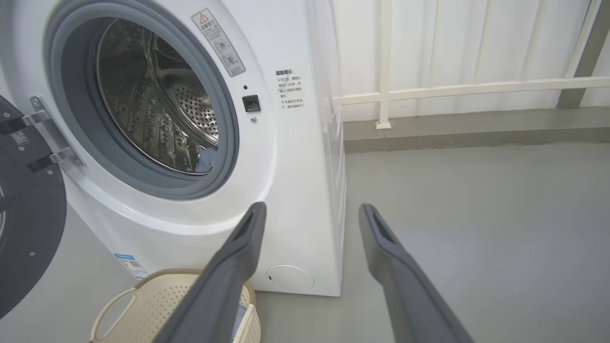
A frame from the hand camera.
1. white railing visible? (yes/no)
Yes
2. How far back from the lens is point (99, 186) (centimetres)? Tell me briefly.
Roughly 46.7cm.
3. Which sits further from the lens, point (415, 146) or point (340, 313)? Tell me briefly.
Point (415, 146), I'd say.
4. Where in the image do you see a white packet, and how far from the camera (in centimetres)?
I can't tell, because I don't see any white packet.
